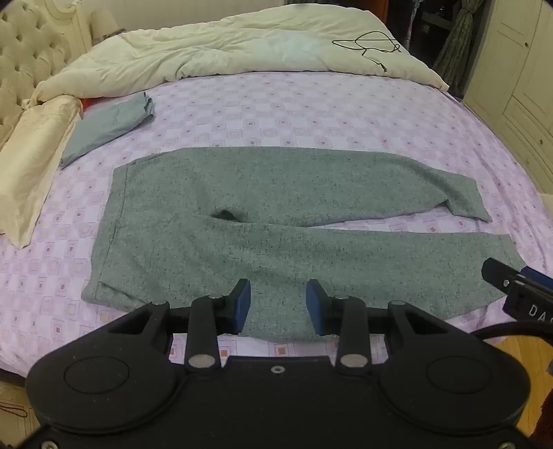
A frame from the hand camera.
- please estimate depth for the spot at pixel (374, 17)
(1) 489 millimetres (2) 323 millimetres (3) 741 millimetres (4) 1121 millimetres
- (4)
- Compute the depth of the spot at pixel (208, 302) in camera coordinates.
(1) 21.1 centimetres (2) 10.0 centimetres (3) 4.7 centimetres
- (2)
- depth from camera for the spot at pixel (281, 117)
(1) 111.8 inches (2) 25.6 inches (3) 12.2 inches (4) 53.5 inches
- (2)
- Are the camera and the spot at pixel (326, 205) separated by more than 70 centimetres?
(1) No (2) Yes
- (1)
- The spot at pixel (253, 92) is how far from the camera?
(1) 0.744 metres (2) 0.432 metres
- (1)
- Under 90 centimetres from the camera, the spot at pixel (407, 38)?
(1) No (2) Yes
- (1)
